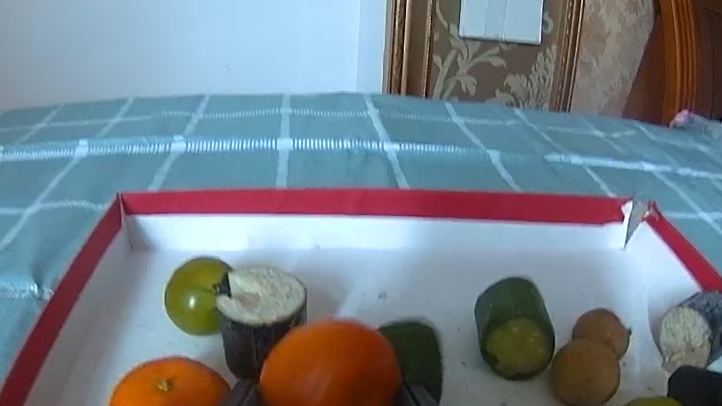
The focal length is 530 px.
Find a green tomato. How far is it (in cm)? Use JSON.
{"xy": [194, 295], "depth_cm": 20.4}
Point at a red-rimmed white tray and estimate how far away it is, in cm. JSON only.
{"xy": [74, 297], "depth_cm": 20.8}
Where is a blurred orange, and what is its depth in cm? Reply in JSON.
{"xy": [332, 385], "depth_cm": 13.1}
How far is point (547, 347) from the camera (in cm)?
20.0
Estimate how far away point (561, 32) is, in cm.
82.7
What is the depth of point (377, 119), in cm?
49.8
